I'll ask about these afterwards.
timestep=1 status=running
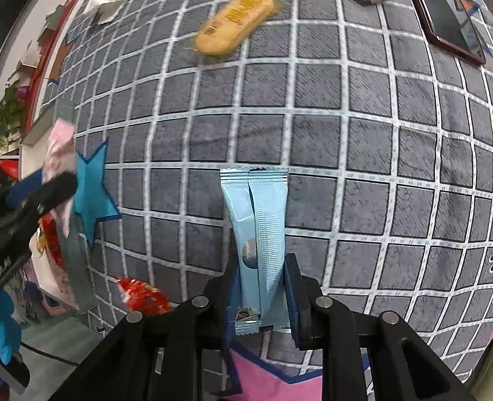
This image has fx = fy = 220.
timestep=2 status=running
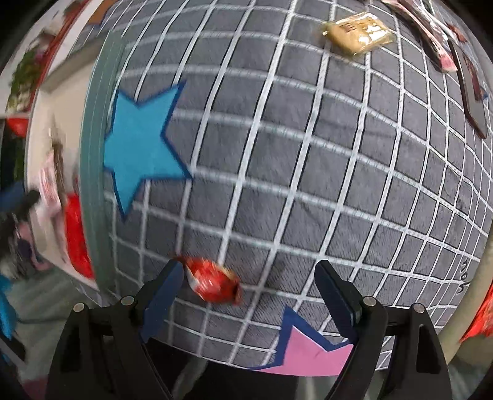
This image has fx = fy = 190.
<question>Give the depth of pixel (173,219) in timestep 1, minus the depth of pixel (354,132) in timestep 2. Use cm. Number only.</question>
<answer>8.3</answer>
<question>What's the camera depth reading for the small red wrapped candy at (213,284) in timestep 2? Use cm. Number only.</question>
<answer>14.4</answer>
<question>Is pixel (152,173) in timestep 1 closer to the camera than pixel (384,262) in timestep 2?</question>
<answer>no</answer>
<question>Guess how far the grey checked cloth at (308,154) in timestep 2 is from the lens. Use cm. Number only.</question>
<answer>12.0</answer>
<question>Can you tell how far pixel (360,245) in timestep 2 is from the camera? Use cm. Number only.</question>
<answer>12.7</answer>
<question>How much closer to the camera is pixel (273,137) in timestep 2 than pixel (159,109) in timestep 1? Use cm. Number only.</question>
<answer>6.9</answer>
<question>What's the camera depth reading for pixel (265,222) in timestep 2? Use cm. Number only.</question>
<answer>13.4</answer>
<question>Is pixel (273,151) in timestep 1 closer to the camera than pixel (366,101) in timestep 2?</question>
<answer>no</answer>
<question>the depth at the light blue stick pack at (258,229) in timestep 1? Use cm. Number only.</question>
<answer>11.0</answer>
